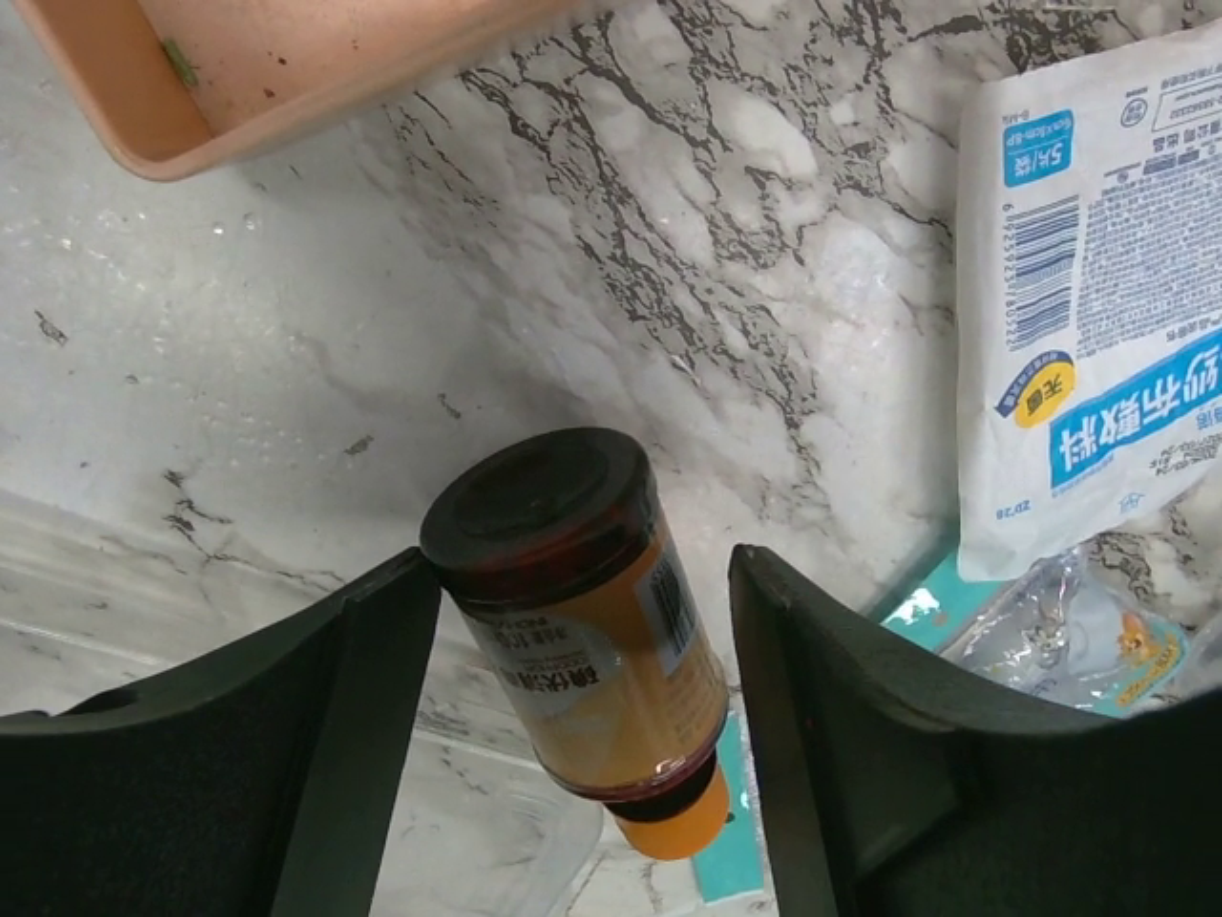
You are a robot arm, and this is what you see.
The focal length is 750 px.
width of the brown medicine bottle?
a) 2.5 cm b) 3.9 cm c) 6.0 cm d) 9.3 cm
b
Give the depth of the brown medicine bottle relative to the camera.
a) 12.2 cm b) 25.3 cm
a
